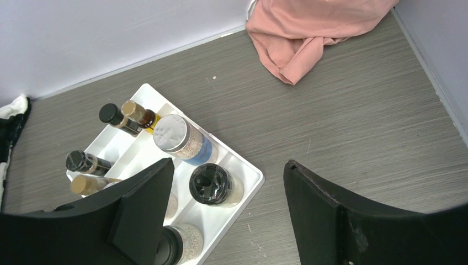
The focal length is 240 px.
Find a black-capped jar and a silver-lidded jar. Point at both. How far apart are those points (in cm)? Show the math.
Black-capped jar: at (111, 116), depth: about 45.3 cm
Silver-lidded jar: at (177, 138), depth: about 34.6 cm
Offset across the image: about 15.7 cm
Depth offset = 45.3 - 34.6 = 10.7 cm
Total distance = sqrt(offset across the image^2 + depth offset^2) = sqrt(15.7^2 + 10.7^2) = 19.0 cm
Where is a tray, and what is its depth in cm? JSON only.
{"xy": [133, 152], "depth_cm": 52.5}
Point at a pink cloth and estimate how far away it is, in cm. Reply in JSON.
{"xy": [293, 26], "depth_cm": 46.1}
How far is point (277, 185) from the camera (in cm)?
44.0
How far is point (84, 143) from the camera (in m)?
0.585
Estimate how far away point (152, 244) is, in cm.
11.3
